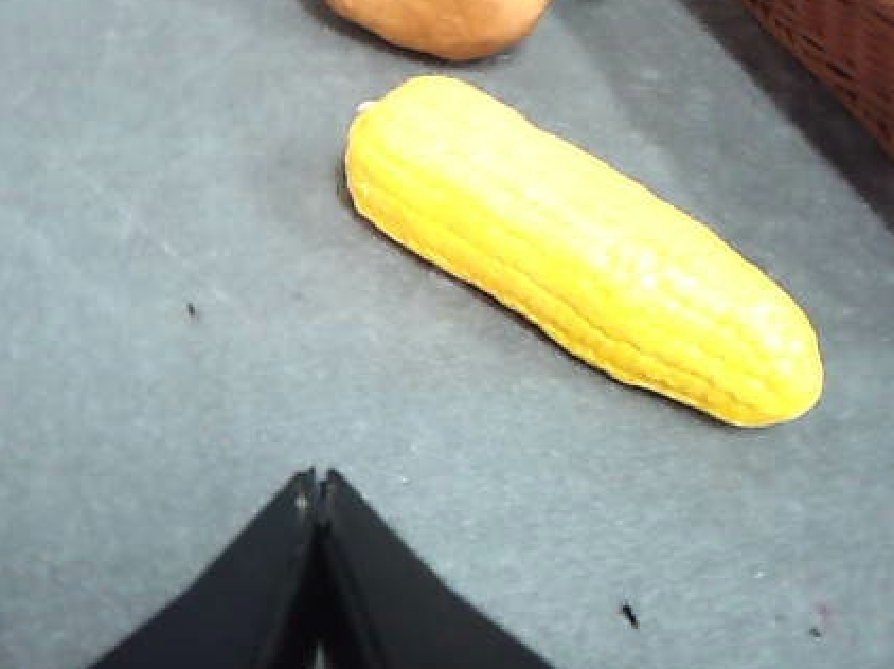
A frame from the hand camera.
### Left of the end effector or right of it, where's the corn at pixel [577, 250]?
right

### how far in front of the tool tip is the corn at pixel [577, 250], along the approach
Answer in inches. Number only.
4.2

